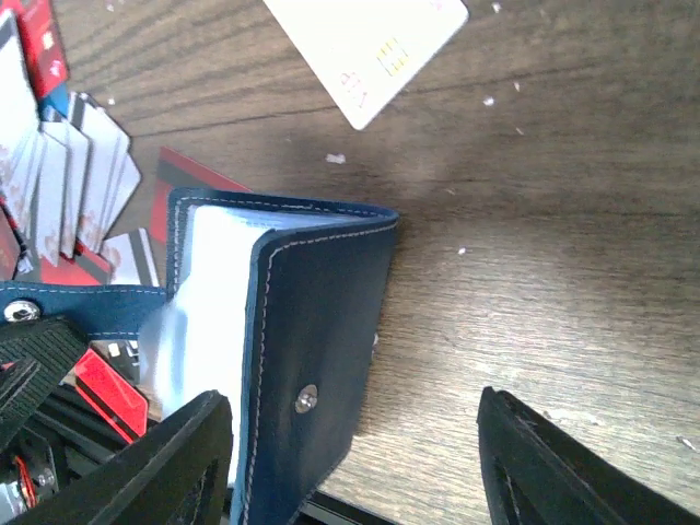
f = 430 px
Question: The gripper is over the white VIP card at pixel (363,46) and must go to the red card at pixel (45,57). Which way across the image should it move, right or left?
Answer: Left.

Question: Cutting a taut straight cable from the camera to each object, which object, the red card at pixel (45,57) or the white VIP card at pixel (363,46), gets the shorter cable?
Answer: The white VIP card.

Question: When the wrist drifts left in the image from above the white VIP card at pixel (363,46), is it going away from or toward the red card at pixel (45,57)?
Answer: Toward.

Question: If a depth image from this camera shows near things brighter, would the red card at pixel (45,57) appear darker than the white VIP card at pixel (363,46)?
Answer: Yes.

